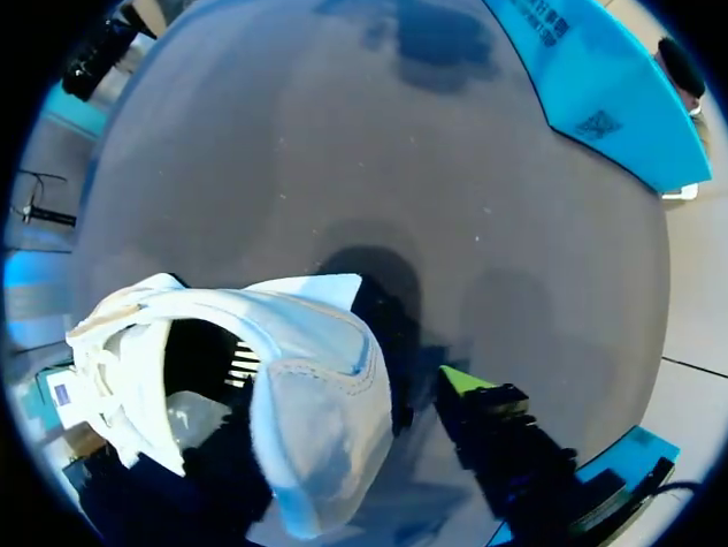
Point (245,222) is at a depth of 0.15 meters.
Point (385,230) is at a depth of 0.15 meters.
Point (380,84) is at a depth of 0.15 meters.
